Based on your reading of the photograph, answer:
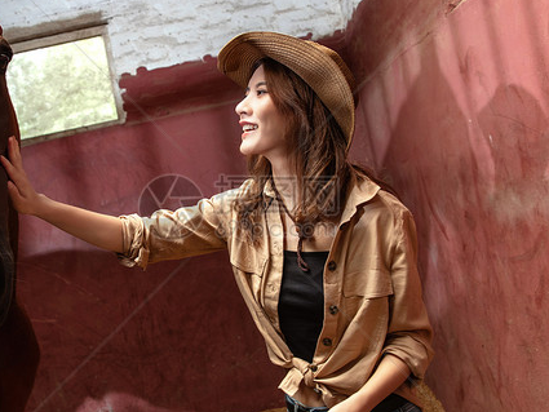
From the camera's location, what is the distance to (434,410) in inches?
123

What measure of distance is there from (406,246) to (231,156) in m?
2.46

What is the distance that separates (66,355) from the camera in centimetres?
347

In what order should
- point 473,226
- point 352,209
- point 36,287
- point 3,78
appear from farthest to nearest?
1. point 36,287
2. point 473,226
3. point 3,78
4. point 352,209

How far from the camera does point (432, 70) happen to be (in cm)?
240

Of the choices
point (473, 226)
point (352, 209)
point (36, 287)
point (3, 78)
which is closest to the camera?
point (352, 209)

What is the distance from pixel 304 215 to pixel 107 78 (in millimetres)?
2897

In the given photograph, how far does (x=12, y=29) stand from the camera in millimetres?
3686

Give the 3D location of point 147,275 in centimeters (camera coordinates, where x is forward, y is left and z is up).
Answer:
(354, 87, -48)

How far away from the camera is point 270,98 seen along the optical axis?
1.40 metres

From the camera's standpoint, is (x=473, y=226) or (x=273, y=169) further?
(x=473, y=226)

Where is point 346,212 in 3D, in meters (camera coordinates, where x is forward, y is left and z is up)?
(1.29, -0.17, -0.02)

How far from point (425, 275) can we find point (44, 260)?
2.45 m

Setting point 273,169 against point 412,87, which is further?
point 412,87

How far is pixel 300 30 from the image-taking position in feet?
12.3

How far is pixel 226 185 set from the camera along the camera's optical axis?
3537 mm

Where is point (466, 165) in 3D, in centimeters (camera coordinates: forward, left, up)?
(224, -79, 17)

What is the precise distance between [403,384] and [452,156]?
4.40 feet

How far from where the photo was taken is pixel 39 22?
3.71 m

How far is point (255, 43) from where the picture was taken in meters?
1.47

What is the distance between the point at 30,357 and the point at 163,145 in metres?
2.04

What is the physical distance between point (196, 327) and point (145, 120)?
1.48 metres

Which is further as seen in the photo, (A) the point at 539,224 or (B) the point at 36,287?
(B) the point at 36,287
